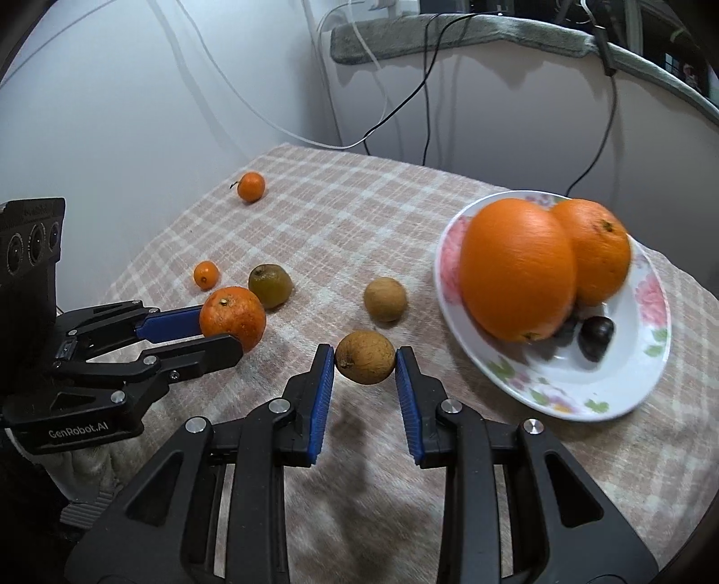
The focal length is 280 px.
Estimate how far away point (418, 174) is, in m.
0.286
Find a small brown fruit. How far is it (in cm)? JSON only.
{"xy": [365, 353], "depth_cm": 11.3}
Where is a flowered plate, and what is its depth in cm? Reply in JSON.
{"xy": [550, 378], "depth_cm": 11.5}
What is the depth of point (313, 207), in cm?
27.8
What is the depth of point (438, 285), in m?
0.147
